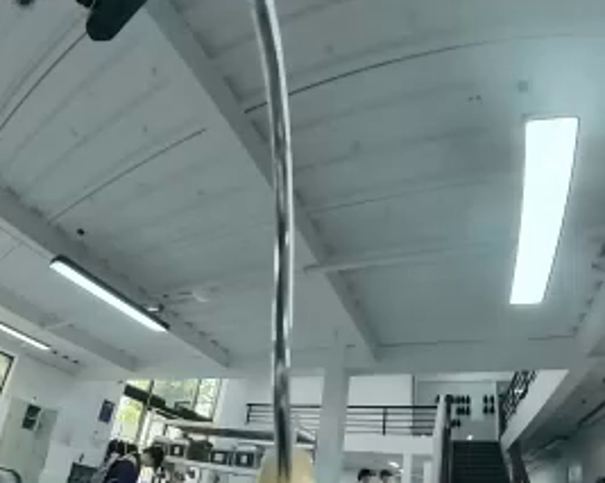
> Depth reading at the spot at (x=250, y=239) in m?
2.38 m
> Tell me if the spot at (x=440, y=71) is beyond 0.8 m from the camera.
yes
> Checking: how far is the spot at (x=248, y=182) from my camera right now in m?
2.01 m
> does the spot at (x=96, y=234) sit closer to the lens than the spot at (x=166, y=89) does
no
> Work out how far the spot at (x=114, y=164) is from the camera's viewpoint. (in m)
1.98 m
